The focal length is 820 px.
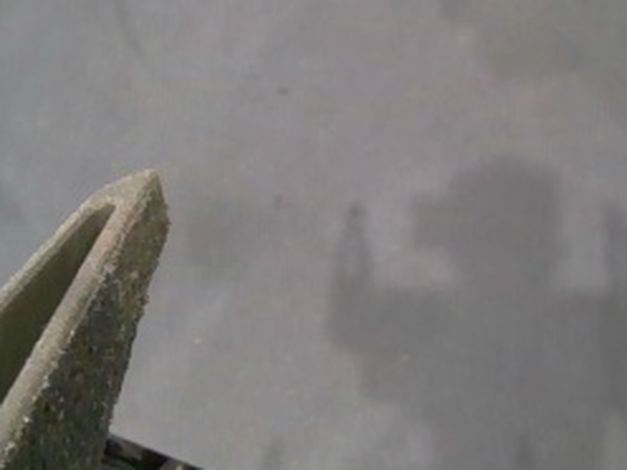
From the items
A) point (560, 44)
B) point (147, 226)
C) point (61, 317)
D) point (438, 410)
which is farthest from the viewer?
point (438, 410)

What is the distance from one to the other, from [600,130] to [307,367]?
156 millimetres

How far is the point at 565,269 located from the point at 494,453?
8.3 centimetres

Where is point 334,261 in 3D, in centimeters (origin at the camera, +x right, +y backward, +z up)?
(1.0, -34.4, -1.1)

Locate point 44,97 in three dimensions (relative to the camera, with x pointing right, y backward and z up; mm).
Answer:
(-113, -363, 59)

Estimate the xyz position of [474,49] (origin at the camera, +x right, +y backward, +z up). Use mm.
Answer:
(65, -324, 75)

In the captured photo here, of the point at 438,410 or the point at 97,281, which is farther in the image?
the point at 438,410

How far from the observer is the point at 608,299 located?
322mm

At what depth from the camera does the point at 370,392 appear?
1.136 feet

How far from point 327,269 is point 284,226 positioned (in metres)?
0.03

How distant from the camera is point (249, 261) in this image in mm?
351

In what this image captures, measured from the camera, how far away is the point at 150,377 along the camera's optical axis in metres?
0.36

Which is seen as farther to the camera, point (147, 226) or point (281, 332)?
point (281, 332)

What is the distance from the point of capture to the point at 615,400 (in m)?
0.33

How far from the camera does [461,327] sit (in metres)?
0.34

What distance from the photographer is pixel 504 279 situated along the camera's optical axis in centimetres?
33.0

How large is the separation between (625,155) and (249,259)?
160 mm

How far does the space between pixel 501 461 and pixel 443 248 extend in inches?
3.65

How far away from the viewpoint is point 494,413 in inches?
13.23

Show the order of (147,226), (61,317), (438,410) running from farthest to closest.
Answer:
(438,410) > (147,226) > (61,317)

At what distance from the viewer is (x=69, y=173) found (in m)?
0.36

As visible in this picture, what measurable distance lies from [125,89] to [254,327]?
0.11 meters
